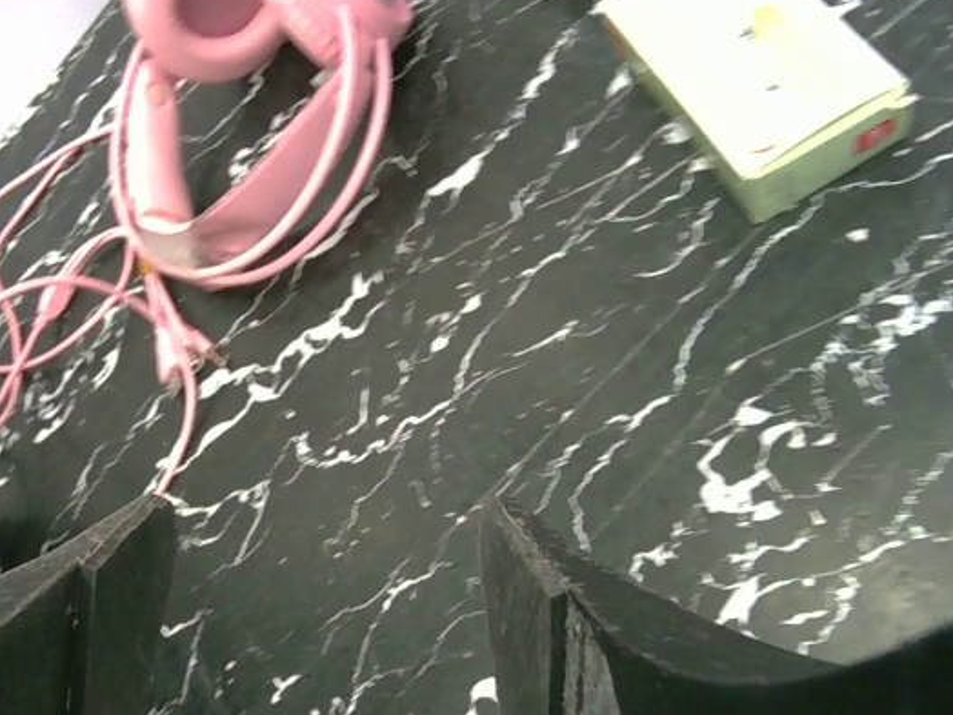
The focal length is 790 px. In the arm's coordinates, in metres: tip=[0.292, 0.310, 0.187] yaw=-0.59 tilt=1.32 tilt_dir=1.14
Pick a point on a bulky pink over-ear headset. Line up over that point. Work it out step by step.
Bulky pink over-ear headset: pixel (215, 20)
Where the gripper would land: (582, 626)
Gap right in the image ≈ -0.153 m
Gap up in the image ≈ 0.339 m
Image right, in the arm's axes = (cos(yaw), sin(yaw)) = (cos(-0.59), sin(-0.59)) = (0.831, -0.556)
Image up, in the arm's axes = (-sin(yaw), cos(yaw)) = (0.556, 0.831)
Move = gap right * image right + gap up * image up = -0.153 * (0.831, -0.556) + 0.339 * (0.556, 0.831) = (0.061, 0.367) m
New position = tip + move = (0.292, 0.310) + (0.061, 0.367) = (0.353, 0.677) m
Distance to move = sqrt(0.061^2 + 0.367^2) = 0.372 m
Already lined up (within 0.02 m)? 0.372 >= 0.02, so no
